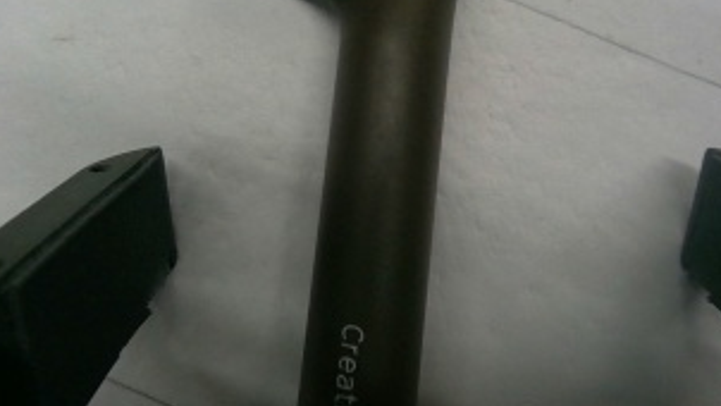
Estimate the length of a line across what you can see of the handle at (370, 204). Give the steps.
Actual size ≈ 1.8 cm
Endpoints: (322, 200), (432, 211)
Size in the image = √((432 − 322)² + (211 − 200)²) = 111 px
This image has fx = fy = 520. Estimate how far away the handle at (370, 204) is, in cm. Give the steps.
Distance = focal length × actual size / size in the image = 520 × 1.8 / 111 = 8.4 cm
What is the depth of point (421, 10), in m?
0.087
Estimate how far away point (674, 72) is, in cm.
9.8
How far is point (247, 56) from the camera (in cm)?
9.9
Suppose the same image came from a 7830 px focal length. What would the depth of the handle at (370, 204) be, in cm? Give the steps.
Distance = focal length × actual size / size in the image = 7830 × 1.8 / 111 = 127.0 cm
